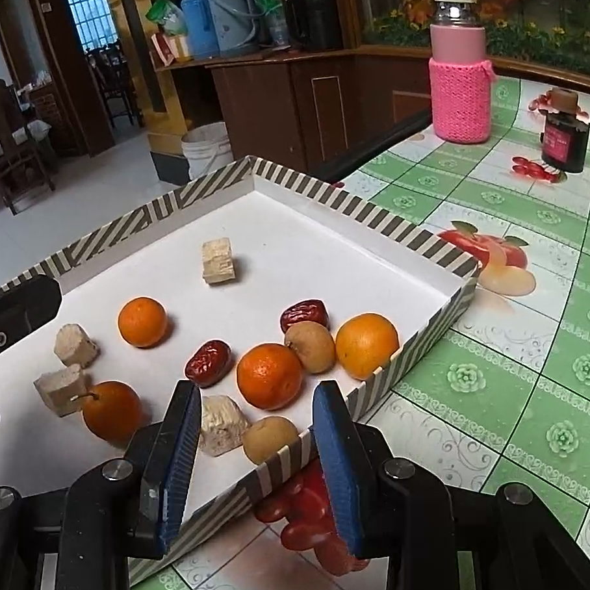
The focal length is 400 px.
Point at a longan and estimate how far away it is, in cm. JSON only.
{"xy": [271, 437], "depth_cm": 17.0}
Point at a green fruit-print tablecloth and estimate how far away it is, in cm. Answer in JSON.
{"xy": [573, 414], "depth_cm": 15.7}
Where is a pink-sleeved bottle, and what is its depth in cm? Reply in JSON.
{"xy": [461, 78], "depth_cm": 36.3}
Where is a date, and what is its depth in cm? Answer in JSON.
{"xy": [208, 362], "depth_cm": 21.4}
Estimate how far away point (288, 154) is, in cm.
154.9
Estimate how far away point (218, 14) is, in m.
1.289
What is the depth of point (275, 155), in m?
1.603
